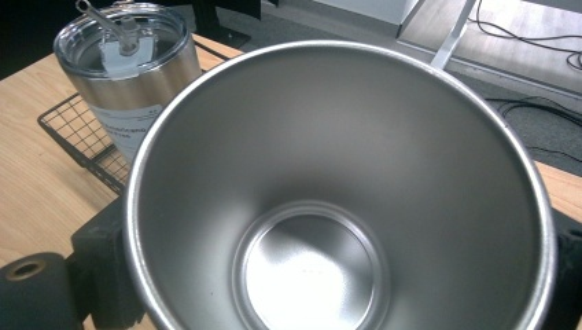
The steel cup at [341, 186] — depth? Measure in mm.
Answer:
117
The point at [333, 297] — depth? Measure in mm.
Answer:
108
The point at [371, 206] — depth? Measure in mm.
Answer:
114
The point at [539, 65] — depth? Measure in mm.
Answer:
1547
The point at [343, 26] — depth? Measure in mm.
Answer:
1705
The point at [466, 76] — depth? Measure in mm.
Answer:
1494
